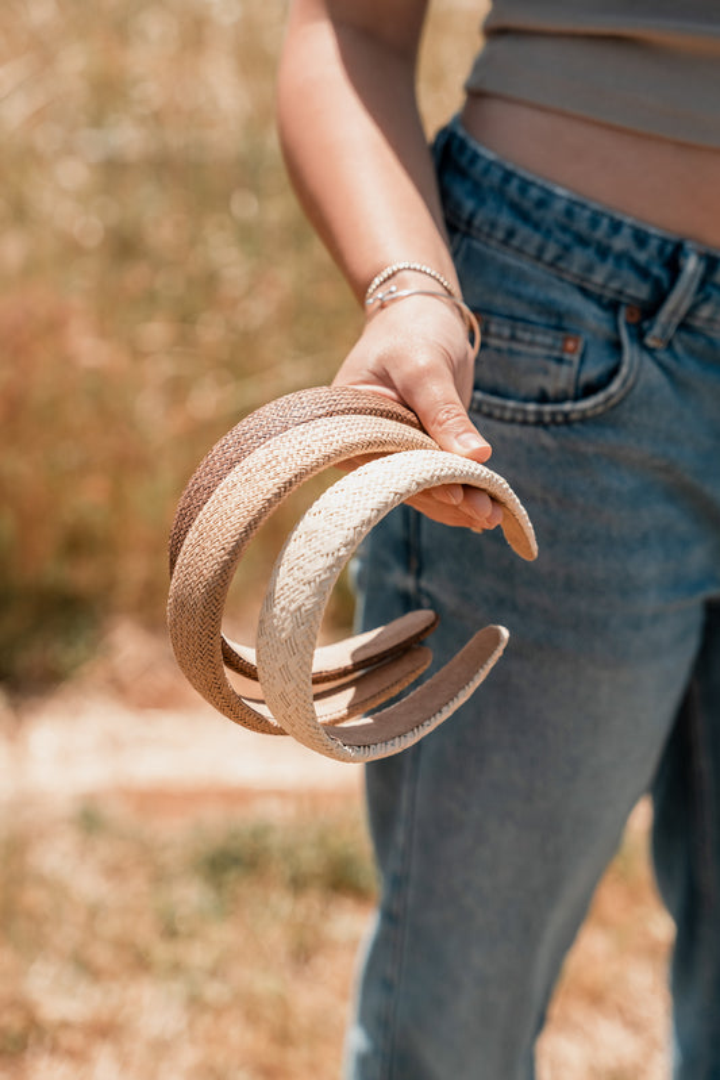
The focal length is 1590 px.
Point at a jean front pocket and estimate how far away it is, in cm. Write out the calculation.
Pixel: (542, 339)
Opposite edges: (453, 235), (605, 408)
Apparent span = √((605 − 453)² + (408 − 235)²) = 230 px
Physical span ≈ 12.3 cm
Depth = focal length × physical span ÷ apparent span = 1590 × 12.3 ÷ 230 = 85.0 cm
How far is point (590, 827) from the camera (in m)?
0.95
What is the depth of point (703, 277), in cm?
83.3
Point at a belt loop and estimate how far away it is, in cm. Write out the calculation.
Pixel: (676, 300)
Opposite edges: (653, 348), (699, 254)
Apparent span = √((699 − 653)² + (348 − 254)²) = 105 px
Physical span ≈ 5.4 cm
Depth = focal length × physical span ÷ apparent span = 1590 × 5.4 ÷ 105 = 81.8 cm
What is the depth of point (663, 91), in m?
0.82
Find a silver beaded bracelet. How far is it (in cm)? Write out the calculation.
Pixel: (439, 296)
Opposite edges: (376, 292), (478, 325)
Apparent span = √((478 − 376)² + (325 − 292)²) = 107 px
Physical span ≈ 5.5 cm
Depth = focal length × physical span ÷ apparent span = 1590 × 5.5 ÷ 107 = 81.7 cm
